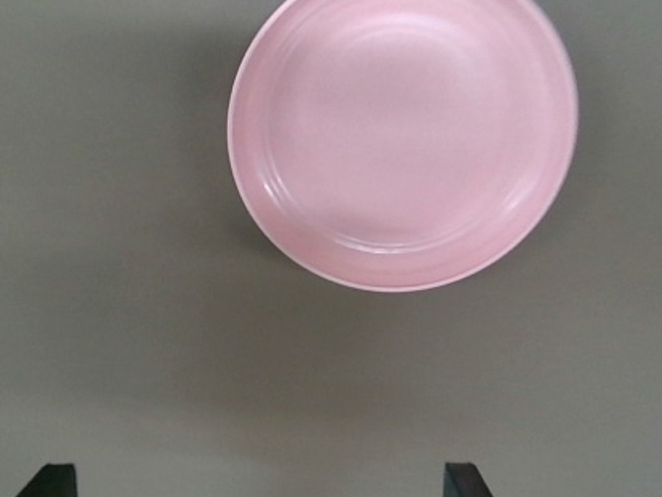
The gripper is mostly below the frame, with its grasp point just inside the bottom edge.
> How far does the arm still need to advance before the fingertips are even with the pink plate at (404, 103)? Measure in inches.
~8.5 in
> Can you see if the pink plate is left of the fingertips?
no
